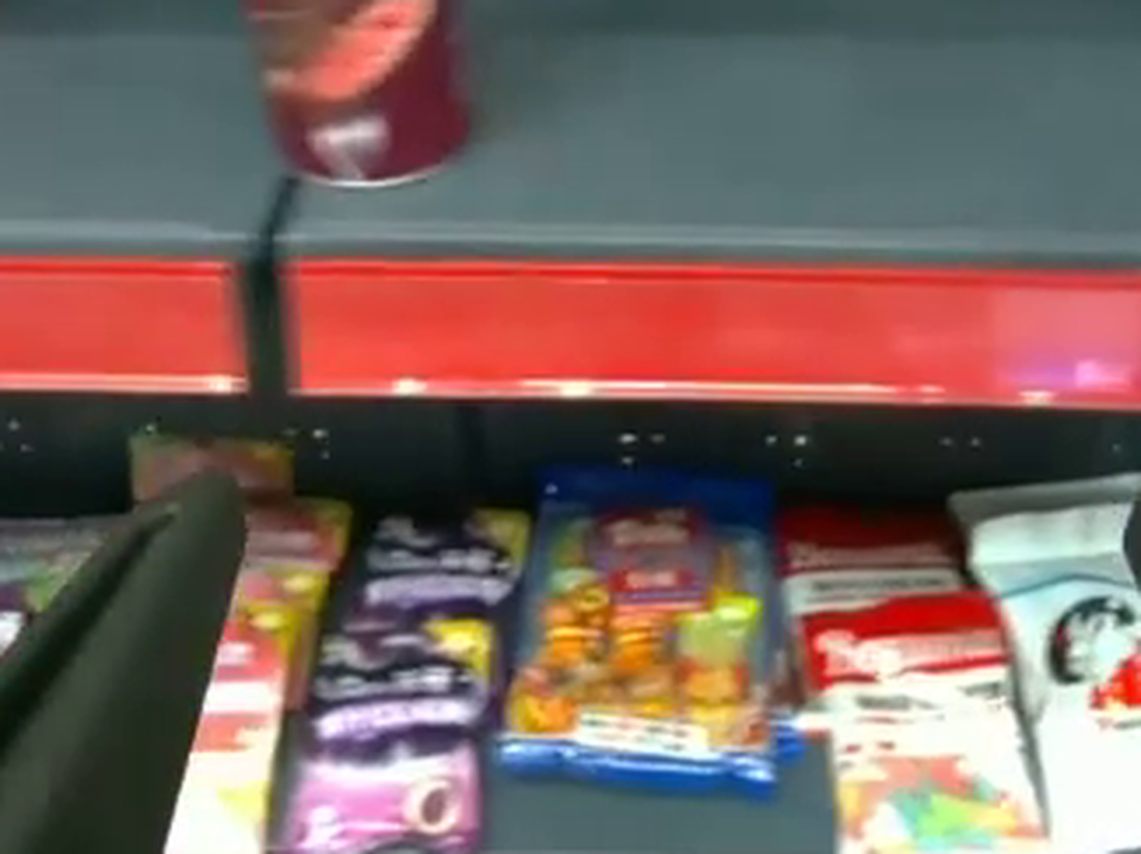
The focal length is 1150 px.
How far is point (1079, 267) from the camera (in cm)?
33.4
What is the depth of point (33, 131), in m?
0.386
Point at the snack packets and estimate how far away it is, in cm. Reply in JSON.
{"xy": [645, 666], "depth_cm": 70.0}
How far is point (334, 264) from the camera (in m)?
0.339
